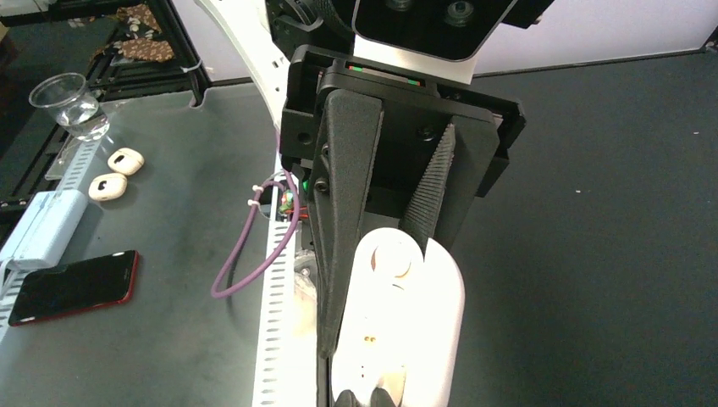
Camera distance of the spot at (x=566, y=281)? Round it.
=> Around 44 centimetres.
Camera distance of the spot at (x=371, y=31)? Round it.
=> Around 12 centimetres.
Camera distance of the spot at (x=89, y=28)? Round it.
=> Around 95 centimetres.
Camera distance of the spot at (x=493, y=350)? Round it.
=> Around 40 centimetres.
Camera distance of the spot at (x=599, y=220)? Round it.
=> Around 48 centimetres.
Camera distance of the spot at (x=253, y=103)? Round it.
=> Around 69 centimetres.
